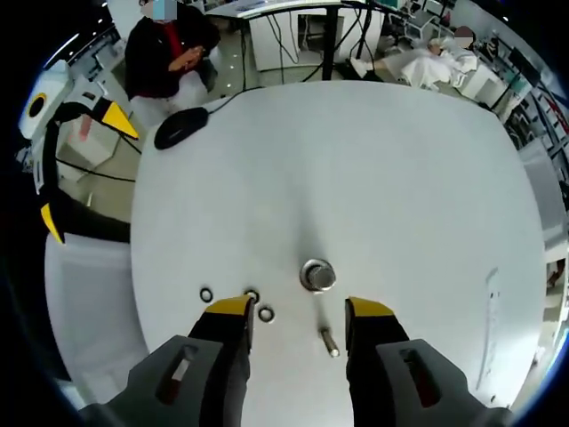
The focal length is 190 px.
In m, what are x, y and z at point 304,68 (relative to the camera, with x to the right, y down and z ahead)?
(0.120, -1.331, 1.299)

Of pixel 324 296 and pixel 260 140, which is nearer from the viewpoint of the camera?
pixel 324 296

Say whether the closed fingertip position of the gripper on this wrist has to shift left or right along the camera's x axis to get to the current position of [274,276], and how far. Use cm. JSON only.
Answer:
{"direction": "left", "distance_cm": 2.2}

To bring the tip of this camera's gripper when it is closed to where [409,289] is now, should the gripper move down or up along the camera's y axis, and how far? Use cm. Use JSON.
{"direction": "down", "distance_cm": 2.7}

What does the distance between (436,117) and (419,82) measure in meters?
1.210

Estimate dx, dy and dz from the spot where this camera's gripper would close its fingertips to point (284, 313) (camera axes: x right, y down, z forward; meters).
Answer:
(-0.011, 0.043, 0.062)

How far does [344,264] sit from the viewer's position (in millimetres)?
200

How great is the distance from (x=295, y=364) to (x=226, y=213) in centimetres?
19.9

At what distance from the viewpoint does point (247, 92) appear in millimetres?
284

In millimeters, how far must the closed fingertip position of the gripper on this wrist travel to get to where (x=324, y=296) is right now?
77

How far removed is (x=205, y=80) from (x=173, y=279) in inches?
38.31

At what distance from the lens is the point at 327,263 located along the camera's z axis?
0.195m

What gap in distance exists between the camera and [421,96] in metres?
0.284

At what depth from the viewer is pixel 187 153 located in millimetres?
252

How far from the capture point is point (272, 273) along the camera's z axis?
201mm

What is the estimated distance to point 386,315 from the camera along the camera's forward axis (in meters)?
0.072

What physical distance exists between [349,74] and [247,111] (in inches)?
57.49

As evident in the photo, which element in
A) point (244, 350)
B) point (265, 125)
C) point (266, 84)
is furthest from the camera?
point (266, 84)

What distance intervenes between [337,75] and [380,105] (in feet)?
4.685

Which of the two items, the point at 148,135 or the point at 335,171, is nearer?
the point at 335,171

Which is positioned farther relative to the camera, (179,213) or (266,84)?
(266,84)

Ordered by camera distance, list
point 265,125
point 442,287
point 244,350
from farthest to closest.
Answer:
1. point 265,125
2. point 442,287
3. point 244,350

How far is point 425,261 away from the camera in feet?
0.642

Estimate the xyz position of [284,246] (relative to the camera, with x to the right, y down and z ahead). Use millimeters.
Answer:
(-8, 33, 208)

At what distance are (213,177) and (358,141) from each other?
209 millimetres

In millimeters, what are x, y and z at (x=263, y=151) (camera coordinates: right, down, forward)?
(-37, -89, 244)

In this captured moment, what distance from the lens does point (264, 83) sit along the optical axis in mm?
1262
